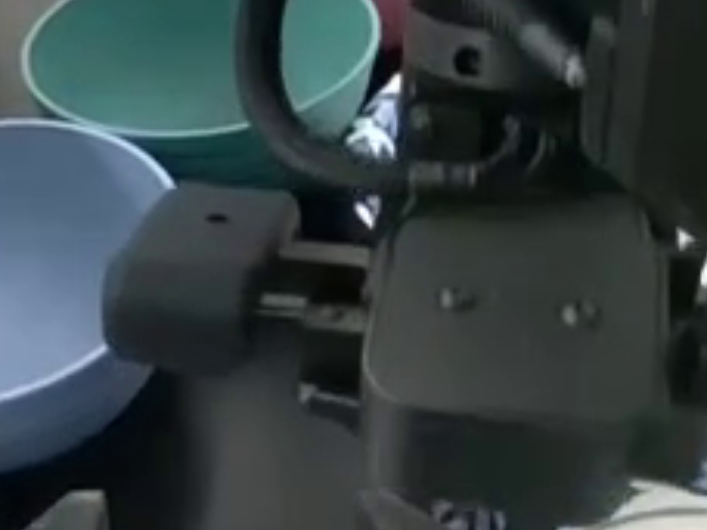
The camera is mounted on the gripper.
Say whether pixel (612, 454) is located less than 30 cm from the camera that shot this. Answer yes or no.
Answer:
yes
Calculate the distance from pixel (640, 79) to pixel (299, 435). Measure in cm. Leave out the unit.
Answer:
25.1
For this image, determine the depth of pixel (79, 100). Measure in cm. Leave out the unit.
Answer:
44.7
Say how far pixel (63, 357) is from pixel (79, 100). Measure in cm. Leave out the unit.
Answer:
13.6
Say the depth of pixel (162, 113). Measure in cm. Leave out the unit.
Answer:
48.0
